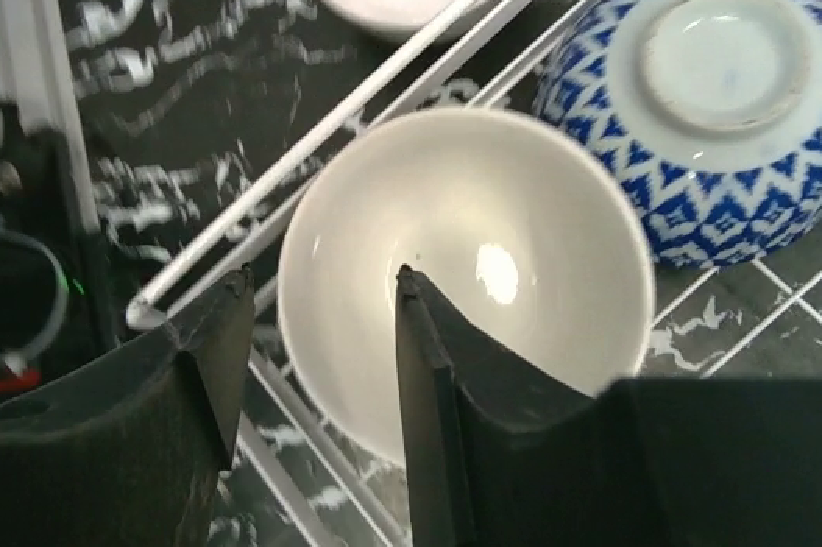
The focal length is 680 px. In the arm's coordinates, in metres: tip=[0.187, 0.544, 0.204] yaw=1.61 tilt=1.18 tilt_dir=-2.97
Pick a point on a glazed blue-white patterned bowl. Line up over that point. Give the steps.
Glazed blue-white patterned bowl: pixel (707, 120)
Where the gripper would land: (448, 346)
Gap right in the image ~ 0.099 m
Gap up in the image ~ 0.057 m
Image right, in the arm's axes = (cos(yaw), sin(yaw)) = (cos(1.61), sin(1.61)) = (-0.039, 0.999)
Image up, in the arm's axes = (-sin(yaw), cos(yaw)) = (-0.999, -0.039)
Move = gap right * image right + gap up * image up = 0.099 * (-0.039, 0.999) + 0.057 * (-0.999, -0.039) = (-0.061, 0.097) m
Target = tip + move = (0.187, 0.544) + (-0.061, 0.097) = (0.126, 0.641) m
Distance to move = sqrt((-0.061)**2 + 0.097**2) = 0.115 m
Already lined up (within 0.02 m)? 0.115 >= 0.02, so no
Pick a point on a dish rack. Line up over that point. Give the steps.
Dish rack: pixel (457, 56)
Where the gripper would land: (448, 346)
Gap right in the image ~ 0.025 m
Gap up in the image ~ 0.086 m
Image right, in the arm's axes = (cos(yaw), sin(yaw)) = (cos(1.61), sin(1.61)) = (-0.039, 0.999)
Image up, in the arm's axes = (-sin(yaw), cos(yaw)) = (-0.999, -0.039)
Move = gap right * image right + gap up * image up = 0.025 * (-0.039, 0.999) + 0.086 * (-0.999, -0.039) = (-0.087, 0.022) m
Target = tip + move = (0.187, 0.544) + (-0.087, 0.022) = (0.100, 0.566) m
Distance to move = sqrt((-0.087)**2 + 0.022**2) = 0.090 m
Already lined up (within 0.02 m)? 0.090 >= 0.02, so no
